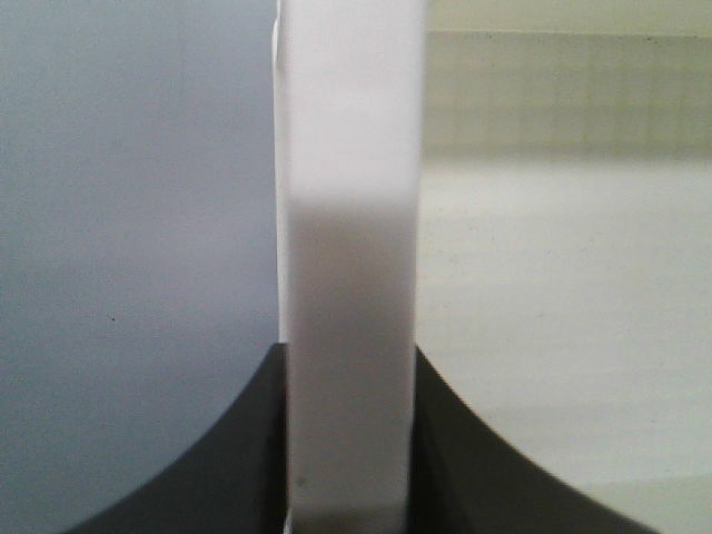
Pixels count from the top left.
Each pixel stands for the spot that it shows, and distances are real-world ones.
Q1. I want to know how far the point at (427, 218) is from the point at (412, 26).
A1. about 22.2 cm

Q2. whether the point at (531, 95) is farther from the viewer than the point at (412, 26)
A2. yes

Q3. Say the depth of the point at (395, 101).
A3. about 8.1 cm

